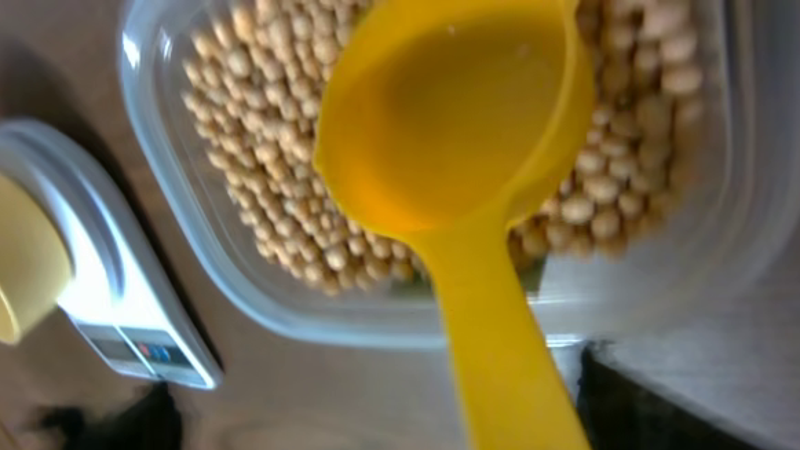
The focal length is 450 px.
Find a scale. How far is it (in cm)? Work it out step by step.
Pixel: (120, 303)
Endpoints: (9, 122), (174, 382)
Size in pixels = √((174 − 9)² + (382 − 122)²) = 308 px
Actual size ≈ 21.8 cm
Depth = focal length × actual size ÷ size in pixels = 450 × 21.8 ÷ 308 = 31.9 cm
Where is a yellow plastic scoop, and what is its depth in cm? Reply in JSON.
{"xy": [459, 91], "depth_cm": 11.2}
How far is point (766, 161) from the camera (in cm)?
7.7
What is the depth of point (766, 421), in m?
0.164
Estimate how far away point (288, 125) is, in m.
0.141
